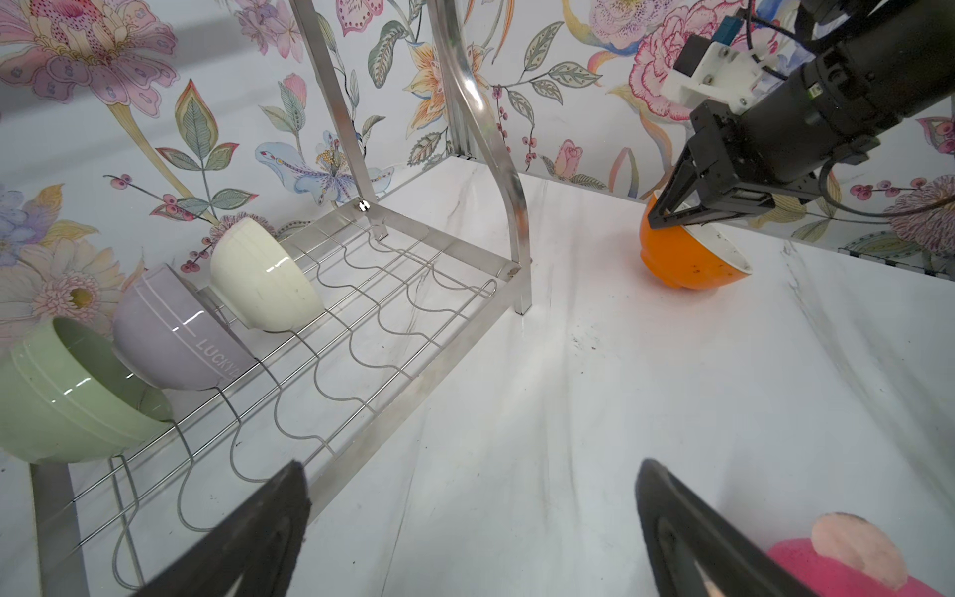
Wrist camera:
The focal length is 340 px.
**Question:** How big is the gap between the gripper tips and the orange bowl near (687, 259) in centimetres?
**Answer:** 31.6

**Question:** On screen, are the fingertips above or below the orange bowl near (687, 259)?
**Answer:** below

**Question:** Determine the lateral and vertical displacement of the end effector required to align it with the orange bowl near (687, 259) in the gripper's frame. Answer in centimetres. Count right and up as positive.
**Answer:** 20.9, -3.1

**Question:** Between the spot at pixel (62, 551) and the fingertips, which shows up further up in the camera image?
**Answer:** the fingertips

